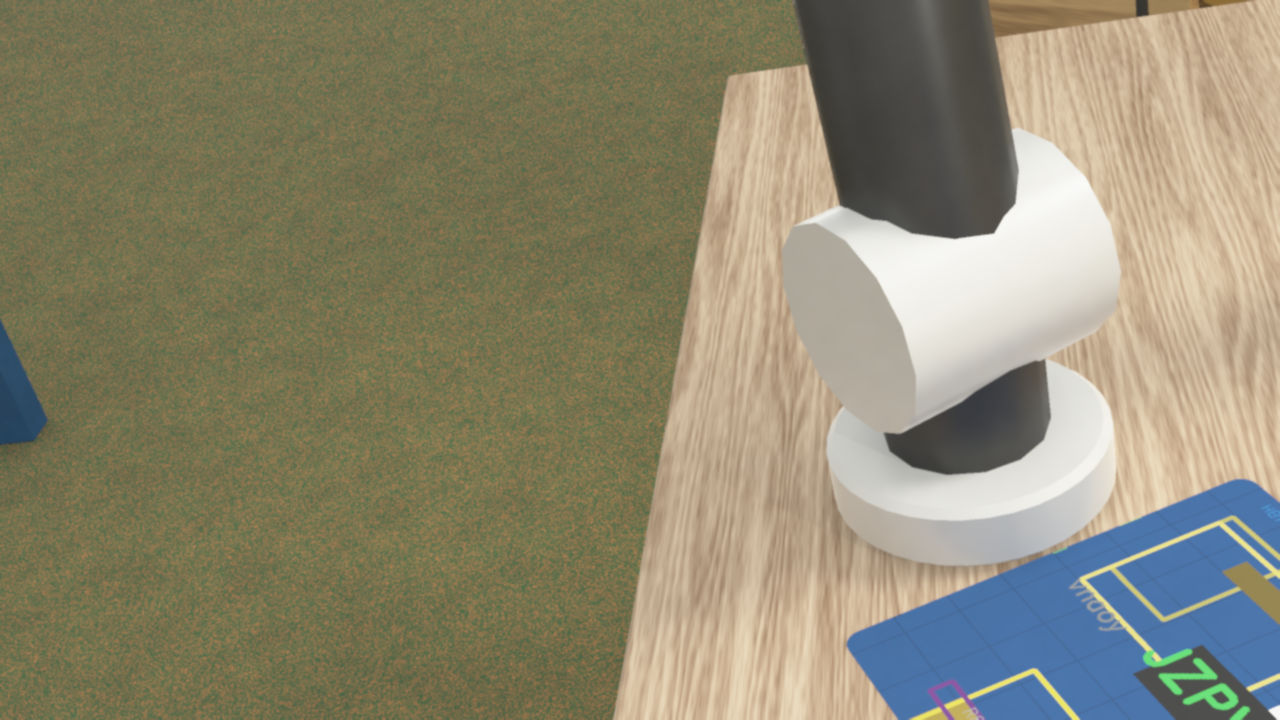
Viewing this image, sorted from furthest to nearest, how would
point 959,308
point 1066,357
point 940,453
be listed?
point 1066,357 → point 940,453 → point 959,308

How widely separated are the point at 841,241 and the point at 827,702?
20.0 cm

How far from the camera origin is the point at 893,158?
0.733m

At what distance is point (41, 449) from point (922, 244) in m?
1.857

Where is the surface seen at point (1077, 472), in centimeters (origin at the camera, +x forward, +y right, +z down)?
(79.6, 20.1, 5.2)

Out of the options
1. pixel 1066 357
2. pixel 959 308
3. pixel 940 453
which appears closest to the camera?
pixel 959 308

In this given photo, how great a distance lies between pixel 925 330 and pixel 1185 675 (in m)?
0.180

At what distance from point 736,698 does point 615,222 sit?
5.974ft

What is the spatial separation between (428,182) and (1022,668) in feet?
7.084

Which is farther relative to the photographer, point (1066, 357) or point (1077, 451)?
point (1066, 357)

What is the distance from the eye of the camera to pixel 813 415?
0.936 metres

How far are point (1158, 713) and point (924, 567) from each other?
13.9 cm

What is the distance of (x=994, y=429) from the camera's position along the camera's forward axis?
0.797 meters

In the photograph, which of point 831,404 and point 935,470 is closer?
point 935,470

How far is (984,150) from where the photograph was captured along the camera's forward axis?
0.738 metres

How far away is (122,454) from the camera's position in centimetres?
228.8

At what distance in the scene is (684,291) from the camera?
234.3 cm

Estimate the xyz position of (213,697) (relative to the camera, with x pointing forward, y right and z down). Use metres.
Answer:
(1.834, -0.451, 0.357)

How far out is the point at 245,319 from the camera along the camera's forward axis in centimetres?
253.6

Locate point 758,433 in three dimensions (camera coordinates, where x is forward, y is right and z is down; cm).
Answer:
(93.3, 6.4, 4.0)

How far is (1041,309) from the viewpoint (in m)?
0.761

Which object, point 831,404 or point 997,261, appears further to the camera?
point 831,404

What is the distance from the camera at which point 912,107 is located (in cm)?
72.1
